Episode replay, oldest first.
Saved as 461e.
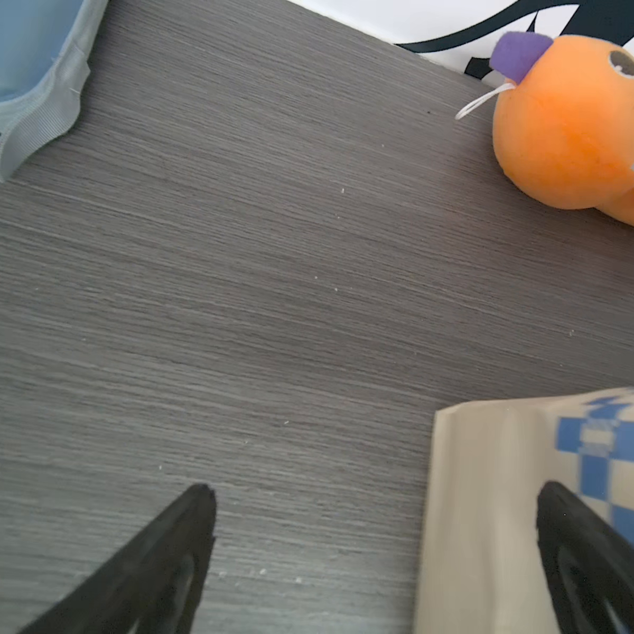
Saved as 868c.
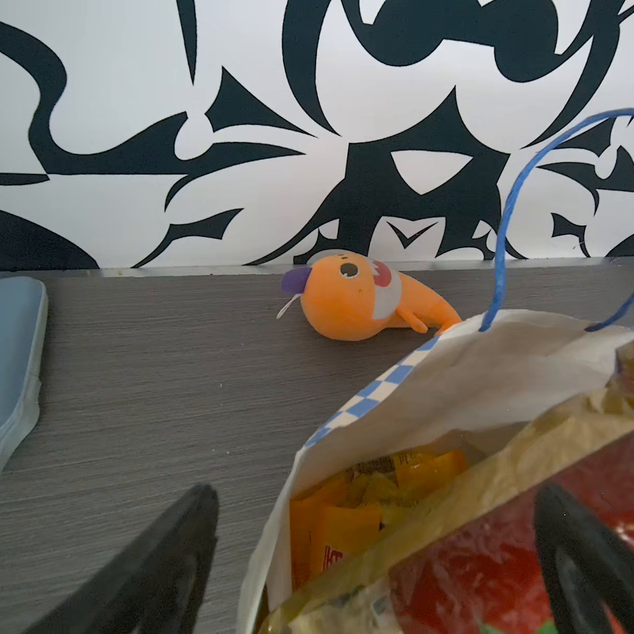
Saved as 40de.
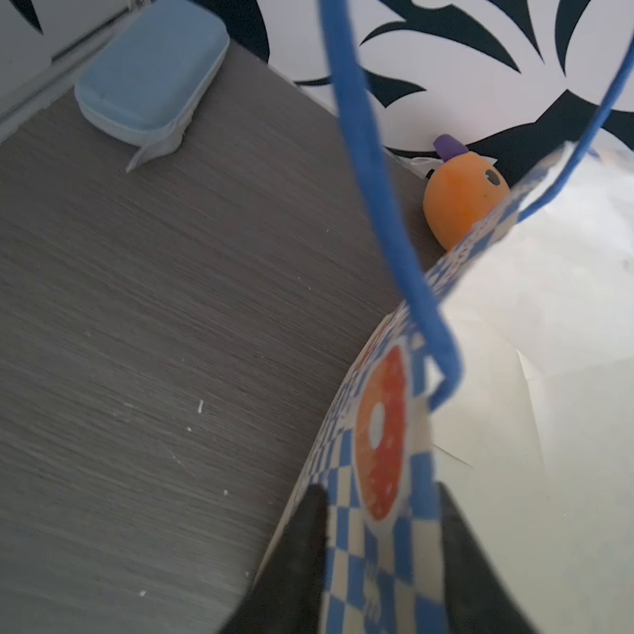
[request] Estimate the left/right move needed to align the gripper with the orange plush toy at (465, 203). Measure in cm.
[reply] right 11 cm
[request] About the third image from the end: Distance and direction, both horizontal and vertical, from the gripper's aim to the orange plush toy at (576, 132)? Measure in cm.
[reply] right 13 cm, up 8 cm
